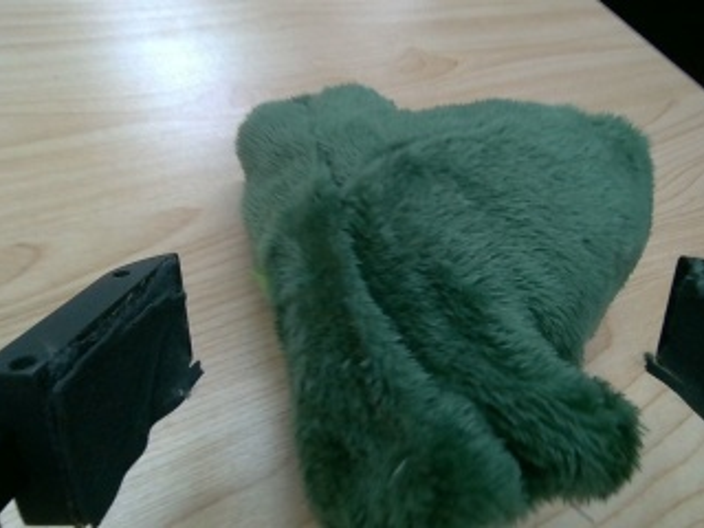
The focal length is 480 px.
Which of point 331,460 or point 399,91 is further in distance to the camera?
point 399,91

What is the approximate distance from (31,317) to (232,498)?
8.1cm

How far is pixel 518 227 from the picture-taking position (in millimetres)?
99

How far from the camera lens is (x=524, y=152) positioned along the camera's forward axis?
0.113 meters

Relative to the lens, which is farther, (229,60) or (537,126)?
(229,60)

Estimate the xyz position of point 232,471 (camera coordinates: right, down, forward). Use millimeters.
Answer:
(-32, 57, 131)

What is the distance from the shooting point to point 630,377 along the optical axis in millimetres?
170

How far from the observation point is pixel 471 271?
0.091m

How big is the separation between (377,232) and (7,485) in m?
0.071

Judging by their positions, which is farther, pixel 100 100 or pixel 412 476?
pixel 100 100

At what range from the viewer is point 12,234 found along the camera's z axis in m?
0.160

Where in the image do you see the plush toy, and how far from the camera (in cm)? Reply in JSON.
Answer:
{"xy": [458, 273], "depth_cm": 9.1}

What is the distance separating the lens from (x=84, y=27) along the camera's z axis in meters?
0.225

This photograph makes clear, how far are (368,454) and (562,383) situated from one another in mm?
37

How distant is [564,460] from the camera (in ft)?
0.250

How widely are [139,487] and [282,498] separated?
0.037 meters

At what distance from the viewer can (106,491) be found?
0.221 feet

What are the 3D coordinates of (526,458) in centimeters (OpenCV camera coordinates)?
(2.9, 3.2, 7.7)
